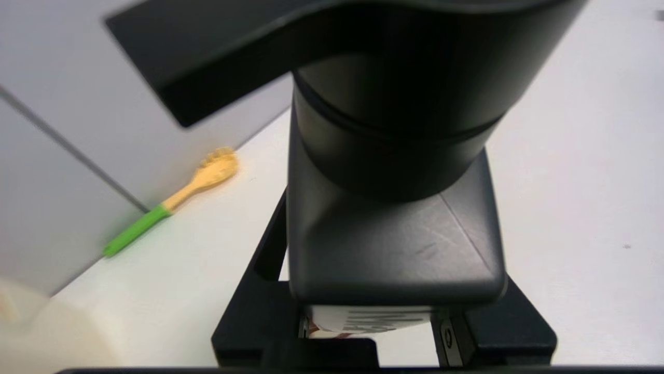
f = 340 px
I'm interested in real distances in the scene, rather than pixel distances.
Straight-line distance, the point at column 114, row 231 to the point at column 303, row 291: 14.2 in.
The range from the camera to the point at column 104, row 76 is 11.0 in.
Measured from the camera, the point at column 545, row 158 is 13.2 in away.
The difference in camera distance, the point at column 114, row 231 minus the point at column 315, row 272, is 10.9 in.
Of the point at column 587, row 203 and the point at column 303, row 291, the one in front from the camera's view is the point at column 303, row 291.
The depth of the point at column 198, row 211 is 14.9 in.
